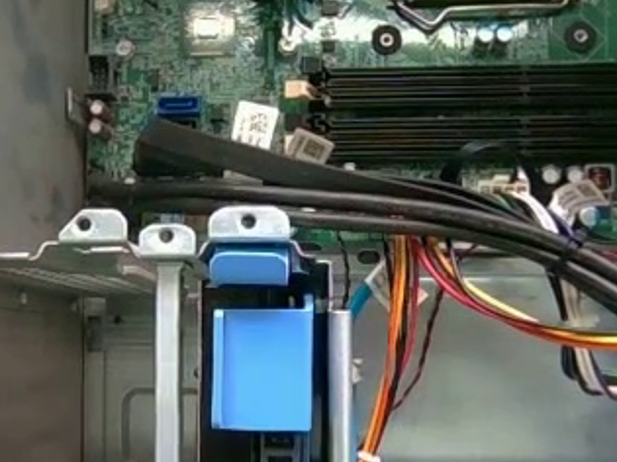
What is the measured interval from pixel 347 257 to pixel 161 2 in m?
0.128

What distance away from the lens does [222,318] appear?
0.164 metres

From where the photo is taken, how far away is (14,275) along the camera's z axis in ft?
0.730

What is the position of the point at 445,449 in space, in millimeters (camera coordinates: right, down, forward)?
(56, 89, 313)

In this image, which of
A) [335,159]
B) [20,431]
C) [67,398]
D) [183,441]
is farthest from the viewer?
[335,159]

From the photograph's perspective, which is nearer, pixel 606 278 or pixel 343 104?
pixel 606 278

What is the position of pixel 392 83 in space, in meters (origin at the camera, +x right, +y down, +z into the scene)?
(0.032, -0.056, 0.313)

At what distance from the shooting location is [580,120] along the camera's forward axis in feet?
1.021

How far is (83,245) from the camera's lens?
17.2 cm

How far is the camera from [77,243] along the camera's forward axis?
169 millimetres

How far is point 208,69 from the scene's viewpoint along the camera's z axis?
32.1cm

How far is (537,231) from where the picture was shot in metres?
0.248

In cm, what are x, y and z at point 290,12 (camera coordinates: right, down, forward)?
(-0.8, -8.7, 32.4)

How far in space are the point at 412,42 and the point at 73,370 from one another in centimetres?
18.8

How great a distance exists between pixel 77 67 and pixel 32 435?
14.7 centimetres

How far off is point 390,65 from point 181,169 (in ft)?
0.344

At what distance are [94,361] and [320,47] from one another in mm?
157

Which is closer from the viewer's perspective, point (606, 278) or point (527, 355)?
point (606, 278)

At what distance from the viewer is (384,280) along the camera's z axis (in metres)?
0.263

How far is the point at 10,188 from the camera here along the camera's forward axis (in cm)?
23.6

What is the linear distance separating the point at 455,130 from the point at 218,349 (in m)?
0.176

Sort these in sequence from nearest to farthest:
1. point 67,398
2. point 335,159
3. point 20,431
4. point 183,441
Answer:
point 183,441
point 20,431
point 67,398
point 335,159

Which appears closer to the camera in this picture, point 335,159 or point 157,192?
point 157,192
